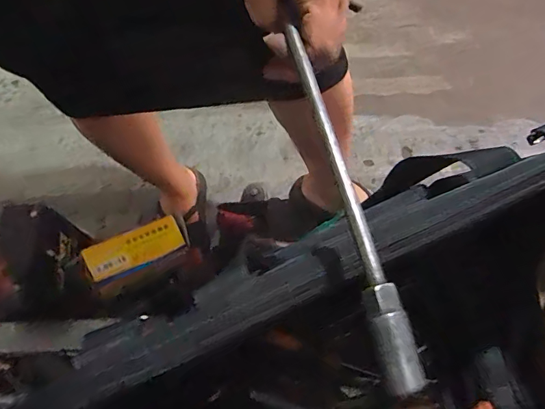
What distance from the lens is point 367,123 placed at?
1.022m

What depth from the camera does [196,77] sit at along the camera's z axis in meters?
0.656

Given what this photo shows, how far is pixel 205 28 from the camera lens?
62.9 cm

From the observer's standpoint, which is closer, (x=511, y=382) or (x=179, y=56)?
(x=511, y=382)

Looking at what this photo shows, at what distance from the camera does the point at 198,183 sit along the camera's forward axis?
0.974 metres

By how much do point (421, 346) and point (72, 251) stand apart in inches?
27.46

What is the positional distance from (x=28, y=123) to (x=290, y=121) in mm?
753

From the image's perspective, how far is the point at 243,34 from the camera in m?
0.623

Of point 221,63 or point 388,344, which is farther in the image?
point 221,63

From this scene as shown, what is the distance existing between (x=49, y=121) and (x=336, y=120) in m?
0.785

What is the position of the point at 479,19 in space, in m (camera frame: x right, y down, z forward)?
(0.673, -0.606, 1.323)

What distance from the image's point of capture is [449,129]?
0.959 metres

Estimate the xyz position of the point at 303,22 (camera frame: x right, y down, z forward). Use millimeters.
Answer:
(19, -113, 266)

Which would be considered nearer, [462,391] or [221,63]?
[462,391]

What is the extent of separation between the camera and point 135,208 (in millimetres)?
1033

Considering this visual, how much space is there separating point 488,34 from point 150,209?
114.1cm

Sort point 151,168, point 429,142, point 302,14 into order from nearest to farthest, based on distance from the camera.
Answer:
point 302,14 → point 151,168 → point 429,142

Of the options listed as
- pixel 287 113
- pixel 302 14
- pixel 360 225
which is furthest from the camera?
pixel 287 113

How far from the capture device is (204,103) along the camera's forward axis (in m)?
0.668

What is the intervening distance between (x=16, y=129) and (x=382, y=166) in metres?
0.862

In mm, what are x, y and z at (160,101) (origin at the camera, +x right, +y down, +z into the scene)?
(-162, -152, 665)

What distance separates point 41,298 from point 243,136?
521 millimetres

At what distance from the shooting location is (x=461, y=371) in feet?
1.357
